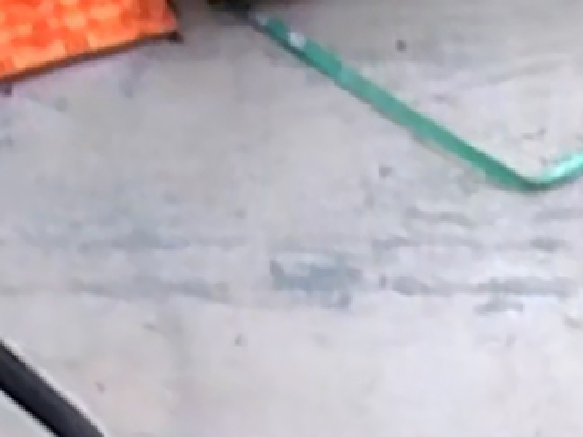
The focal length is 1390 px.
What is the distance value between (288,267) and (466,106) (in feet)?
0.885

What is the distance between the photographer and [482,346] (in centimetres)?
119.7

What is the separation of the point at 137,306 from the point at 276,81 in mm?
297

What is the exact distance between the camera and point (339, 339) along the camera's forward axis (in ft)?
4.042

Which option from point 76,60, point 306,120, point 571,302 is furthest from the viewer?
point 76,60

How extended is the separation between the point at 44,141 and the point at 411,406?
51.5cm

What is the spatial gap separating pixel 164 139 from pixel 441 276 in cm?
33.2

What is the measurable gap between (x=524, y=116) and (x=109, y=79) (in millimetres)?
442

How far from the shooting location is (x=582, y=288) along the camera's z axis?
1228 millimetres

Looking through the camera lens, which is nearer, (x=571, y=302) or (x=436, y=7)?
(x=571, y=302)

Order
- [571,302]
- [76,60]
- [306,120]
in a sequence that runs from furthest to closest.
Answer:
[76,60] → [306,120] → [571,302]

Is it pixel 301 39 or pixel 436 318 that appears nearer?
pixel 436 318

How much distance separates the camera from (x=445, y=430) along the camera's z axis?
114.5 centimetres

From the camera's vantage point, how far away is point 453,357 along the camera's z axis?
1194mm

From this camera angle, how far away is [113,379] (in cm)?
123.8

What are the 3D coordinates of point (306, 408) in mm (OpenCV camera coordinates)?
(13, 161, 1186)

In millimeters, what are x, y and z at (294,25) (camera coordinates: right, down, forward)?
(3, -208, 1513)

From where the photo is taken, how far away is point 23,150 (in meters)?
1.456

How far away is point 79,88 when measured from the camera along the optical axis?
4.946 ft

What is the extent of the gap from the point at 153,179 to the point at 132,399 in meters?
0.258

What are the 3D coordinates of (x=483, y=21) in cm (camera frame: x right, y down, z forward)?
(20.8, -21.4, 150.5)

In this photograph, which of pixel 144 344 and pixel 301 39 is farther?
pixel 301 39

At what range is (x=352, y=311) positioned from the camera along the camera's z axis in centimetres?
125.5
